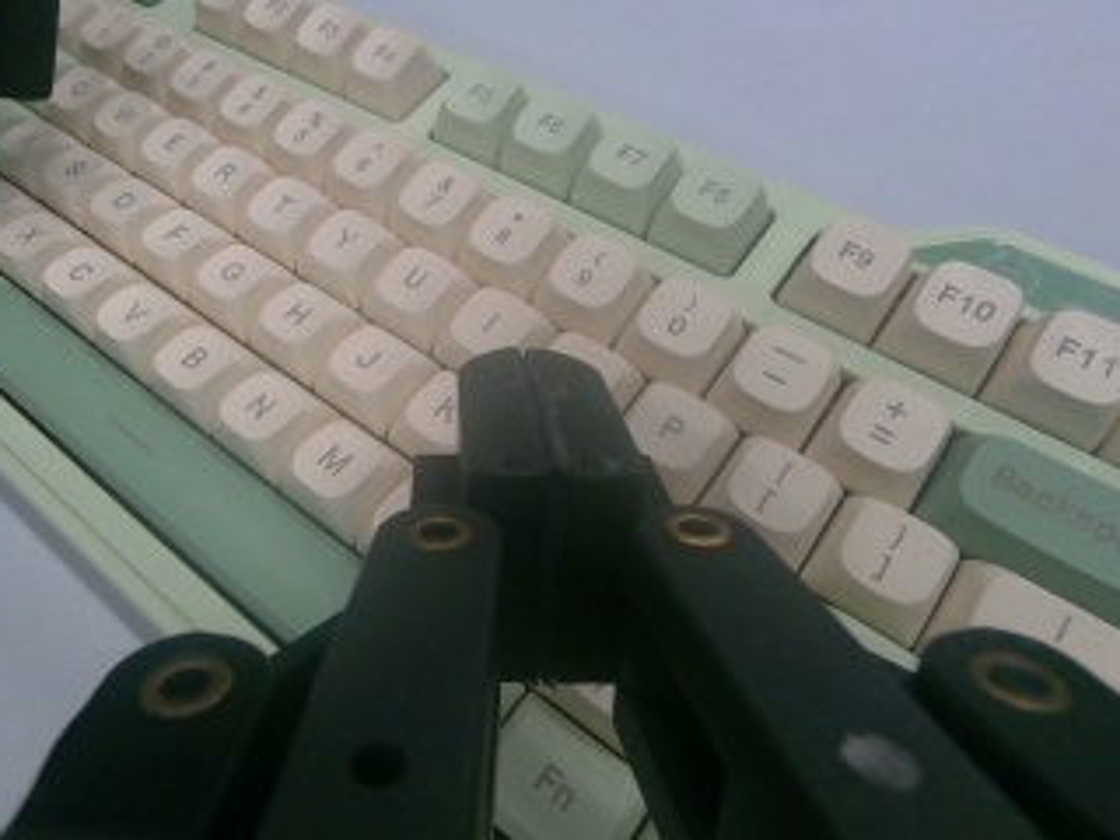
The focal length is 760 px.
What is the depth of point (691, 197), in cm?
14.5
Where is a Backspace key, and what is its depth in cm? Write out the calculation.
Pixel: (1083, 526)
Edge pixels: (1045, 587), (1098, 481)
Size in the image = √((1098 − 1045)² + (587 − 481)²) = 119 px
Actual size ≈ 1.8 cm
Depth = focal length × actual size / size in the image = 760 × 1.8 / 119 = 11.5 cm
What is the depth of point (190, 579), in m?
0.128
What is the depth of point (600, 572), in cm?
7.7
